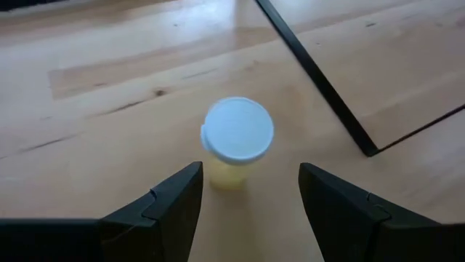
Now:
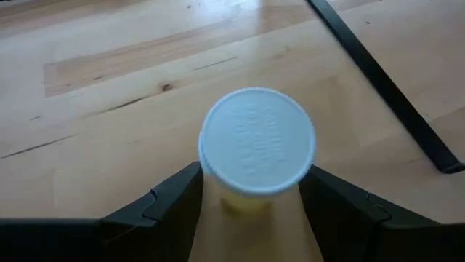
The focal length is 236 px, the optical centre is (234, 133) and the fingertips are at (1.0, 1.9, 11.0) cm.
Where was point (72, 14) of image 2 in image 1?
[72, 26]
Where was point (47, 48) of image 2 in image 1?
[52, 57]
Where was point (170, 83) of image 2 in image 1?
[162, 89]
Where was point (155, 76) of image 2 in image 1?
[150, 83]
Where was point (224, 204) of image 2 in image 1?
[210, 184]
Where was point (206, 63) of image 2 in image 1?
[192, 73]
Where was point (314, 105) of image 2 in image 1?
[276, 107]
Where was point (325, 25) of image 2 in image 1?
[285, 44]
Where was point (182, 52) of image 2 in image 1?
[171, 63]
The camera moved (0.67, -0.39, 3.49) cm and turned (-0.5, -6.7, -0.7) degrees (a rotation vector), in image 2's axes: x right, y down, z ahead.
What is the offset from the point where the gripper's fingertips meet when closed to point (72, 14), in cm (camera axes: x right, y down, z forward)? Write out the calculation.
In image 1: (72, 26)
Lens distortion: small
Without the rotation = (72, 26) rotated by (0.5, 6.7, 0.7) degrees = (110, 29)
Shift in x = 110 − 72 = 38 px
Pixels from centre = 110 − 234 = -124 px
Depth = (focal length × move right − pixels from centre × move ahead) ÷ shift = (236 × 0.67 − (-124) × 3.49) ÷ 38 = (158.12 − (-432.76)) ÷ 38 = 590.88 ÷ 38 = 15.5 cm
Right of the camera ≈ -10.8 cm
Down from the camera ≈ -7.9 cm
Offset = (right, down, depth) − fingertips = (-10.8, -7.9, 15.5) − (1.0, 1.9, 11.0) = (-11.8, -9.8, 4.5) cm
Would the fingertips close on that exact spot? no
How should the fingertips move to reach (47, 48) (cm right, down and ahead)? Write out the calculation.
In image 1: (52, 57)
Lens distortion: small
Without the rotation = (52, 57) rotated by (0.5, 6.7, 0.7) degrees = (93, 59)
Shift in x = 93 − 47 = 46 px
Pixels from centre = 93 − 234 = -141 px
Depth = (focal length × move right − pixels from centre × move ahead) ÷ shift = (236 × 0.67 − (-141) × 3.49) ÷ 46 = (158.12 − (-492.09)) ÷ 46 = 650.21 ÷ 46 = 14.1 cm
Right of the camera = (x − centre x) × depth ÷ focal length = (47 − 234) × 14.1 ÷ 236 = -11.2 cm
Down from the camera = (y − centre y) × depth ÷ focal length = (48 − 133) × 14.1 ÷ 236 = -5.1 cm
Offset = (right, down, depth) − fingertips = (-11.2, -5.1, 14.1) − (1.0, 1.9, 11.0) = (-12.2, -7.0, 3.1) cm
Would the fingertips close on that exact spot? no
